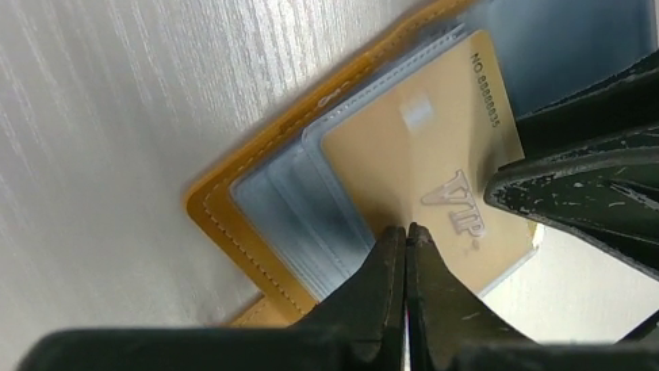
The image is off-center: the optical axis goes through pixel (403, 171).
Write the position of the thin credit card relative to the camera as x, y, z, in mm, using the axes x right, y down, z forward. [3, -4, 148]
